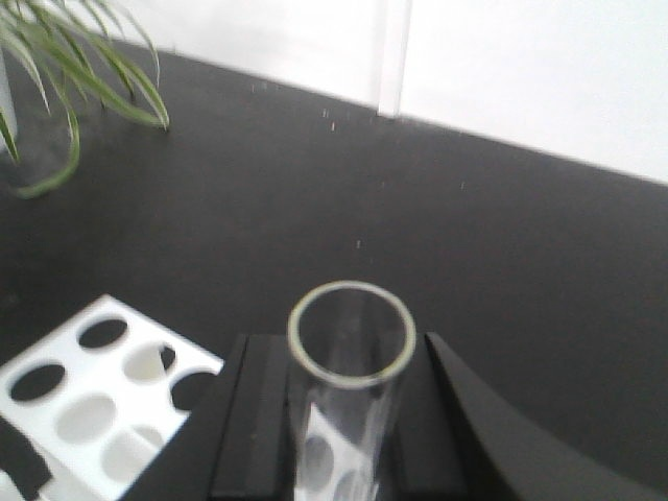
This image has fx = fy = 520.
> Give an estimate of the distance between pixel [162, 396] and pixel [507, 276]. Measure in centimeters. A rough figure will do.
31 centimeters.
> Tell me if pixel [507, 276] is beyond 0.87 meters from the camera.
No.
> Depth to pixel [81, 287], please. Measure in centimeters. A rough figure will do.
41 centimeters.
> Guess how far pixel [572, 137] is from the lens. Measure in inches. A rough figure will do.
24 inches.
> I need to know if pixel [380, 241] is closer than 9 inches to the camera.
No.
